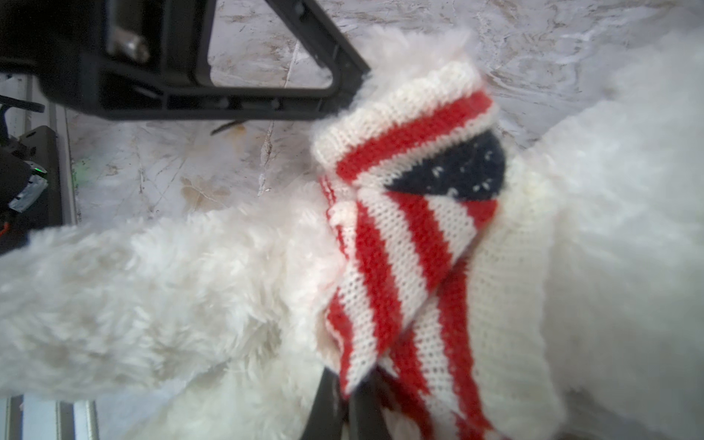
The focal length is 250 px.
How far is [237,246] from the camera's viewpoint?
0.321 feet

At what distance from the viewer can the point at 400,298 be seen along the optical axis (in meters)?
0.08

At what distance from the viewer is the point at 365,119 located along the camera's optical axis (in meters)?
0.08

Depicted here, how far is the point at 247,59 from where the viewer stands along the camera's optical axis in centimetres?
31.9

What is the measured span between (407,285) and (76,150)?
38.9 cm

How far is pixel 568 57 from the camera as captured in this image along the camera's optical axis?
25.4 centimetres

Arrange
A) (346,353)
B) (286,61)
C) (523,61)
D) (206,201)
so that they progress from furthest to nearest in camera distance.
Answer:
1. (286,61)
2. (523,61)
3. (206,201)
4. (346,353)

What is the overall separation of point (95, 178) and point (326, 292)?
30.6cm

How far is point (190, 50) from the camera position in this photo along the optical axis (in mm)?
82

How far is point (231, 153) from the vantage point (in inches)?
9.51

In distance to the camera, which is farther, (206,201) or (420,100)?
(206,201)

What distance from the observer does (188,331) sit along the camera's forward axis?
95mm

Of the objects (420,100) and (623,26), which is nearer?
(420,100)

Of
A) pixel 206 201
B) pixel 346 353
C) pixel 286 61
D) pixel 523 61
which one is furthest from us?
pixel 286 61

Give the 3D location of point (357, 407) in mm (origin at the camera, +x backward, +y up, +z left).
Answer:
(-66, -46, -1)

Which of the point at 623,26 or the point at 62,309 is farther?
the point at 623,26

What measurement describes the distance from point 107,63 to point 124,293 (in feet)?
0.23

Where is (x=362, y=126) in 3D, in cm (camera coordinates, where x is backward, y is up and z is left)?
(-8.5, 3.0, -0.3)

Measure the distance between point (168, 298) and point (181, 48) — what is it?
0.266 ft

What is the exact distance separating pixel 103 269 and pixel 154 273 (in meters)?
0.02

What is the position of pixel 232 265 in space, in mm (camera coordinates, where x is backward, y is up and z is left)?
(-96, -17, 47)

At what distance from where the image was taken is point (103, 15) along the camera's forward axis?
6.4cm

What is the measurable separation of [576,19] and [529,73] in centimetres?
10.9
